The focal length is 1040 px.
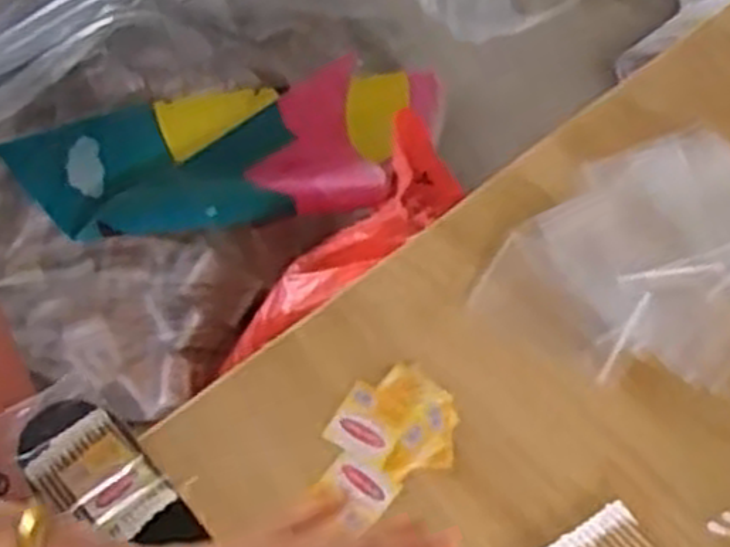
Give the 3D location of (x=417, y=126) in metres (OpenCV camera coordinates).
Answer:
(0.052, -0.145, 1.030)

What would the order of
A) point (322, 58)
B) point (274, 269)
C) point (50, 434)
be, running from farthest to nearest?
point (322, 58) > point (274, 269) > point (50, 434)

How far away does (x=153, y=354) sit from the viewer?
1103 mm

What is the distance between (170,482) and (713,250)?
377mm

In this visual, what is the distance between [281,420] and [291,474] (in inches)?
1.26

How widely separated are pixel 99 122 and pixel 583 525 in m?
0.74

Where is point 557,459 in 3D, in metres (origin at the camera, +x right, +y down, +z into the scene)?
(0.112, 0.108, 0.630)

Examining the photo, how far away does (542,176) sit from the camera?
73.0cm

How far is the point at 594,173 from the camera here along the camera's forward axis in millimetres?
732

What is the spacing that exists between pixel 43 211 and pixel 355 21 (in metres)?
0.47

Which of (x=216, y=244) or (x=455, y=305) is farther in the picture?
(x=216, y=244)

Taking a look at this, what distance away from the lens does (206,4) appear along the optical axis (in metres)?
1.13

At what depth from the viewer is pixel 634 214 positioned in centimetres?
71.2

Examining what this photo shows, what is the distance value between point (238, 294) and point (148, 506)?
1.724 ft

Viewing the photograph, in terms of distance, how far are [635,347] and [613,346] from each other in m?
0.01

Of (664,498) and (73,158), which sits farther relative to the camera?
(73,158)

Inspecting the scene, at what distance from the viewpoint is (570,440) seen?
25.10 inches

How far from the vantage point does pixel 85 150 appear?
112.6 centimetres

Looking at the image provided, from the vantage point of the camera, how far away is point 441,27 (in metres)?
1.47

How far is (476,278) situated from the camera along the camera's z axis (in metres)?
0.69

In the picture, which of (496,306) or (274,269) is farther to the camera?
(274,269)

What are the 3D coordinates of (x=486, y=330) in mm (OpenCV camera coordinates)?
(76, 36, 673)

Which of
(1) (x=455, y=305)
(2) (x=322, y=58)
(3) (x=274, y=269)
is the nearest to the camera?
(1) (x=455, y=305)
